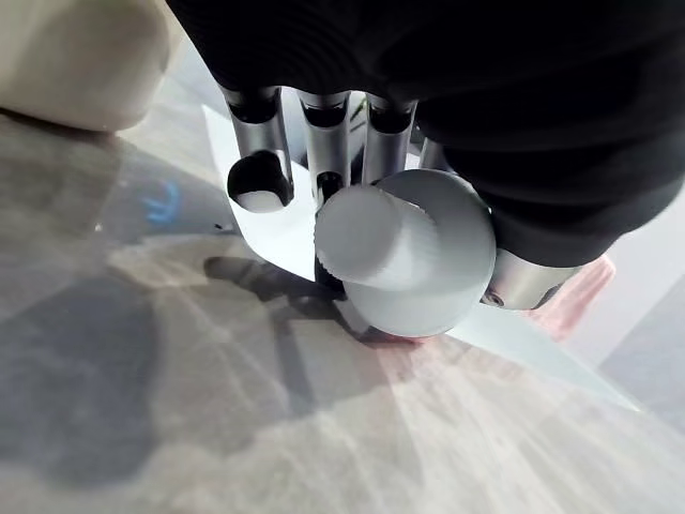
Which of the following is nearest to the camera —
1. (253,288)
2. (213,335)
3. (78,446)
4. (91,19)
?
(78,446)

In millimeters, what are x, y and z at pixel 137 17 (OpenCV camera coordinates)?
(-75, -87, 112)

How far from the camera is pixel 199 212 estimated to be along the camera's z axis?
3.69 inches

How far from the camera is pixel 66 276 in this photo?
0.047 meters

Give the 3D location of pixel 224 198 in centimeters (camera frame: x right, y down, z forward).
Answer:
(-4.6, -2.5, 11.7)

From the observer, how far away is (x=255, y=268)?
8.4 centimetres

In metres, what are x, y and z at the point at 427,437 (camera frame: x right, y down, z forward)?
(0.014, 0.032, 0.062)

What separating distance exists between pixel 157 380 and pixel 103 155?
0.076 meters

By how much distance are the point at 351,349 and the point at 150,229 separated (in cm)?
5.3

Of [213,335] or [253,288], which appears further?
[253,288]

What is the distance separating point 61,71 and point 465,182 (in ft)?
0.444

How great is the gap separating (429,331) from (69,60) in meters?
0.143

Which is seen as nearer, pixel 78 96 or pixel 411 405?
pixel 411 405

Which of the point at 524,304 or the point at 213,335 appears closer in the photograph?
the point at 213,335

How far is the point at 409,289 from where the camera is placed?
68mm

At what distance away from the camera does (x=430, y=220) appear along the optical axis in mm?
68

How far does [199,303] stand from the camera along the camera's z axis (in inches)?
2.36

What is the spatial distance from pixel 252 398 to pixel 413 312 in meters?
0.037

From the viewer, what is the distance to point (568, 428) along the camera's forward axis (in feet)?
0.344

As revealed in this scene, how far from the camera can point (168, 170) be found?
0.104m

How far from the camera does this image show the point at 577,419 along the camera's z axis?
115 mm

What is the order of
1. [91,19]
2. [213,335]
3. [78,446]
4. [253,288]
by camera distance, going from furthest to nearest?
[91,19] > [253,288] > [213,335] > [78,446]
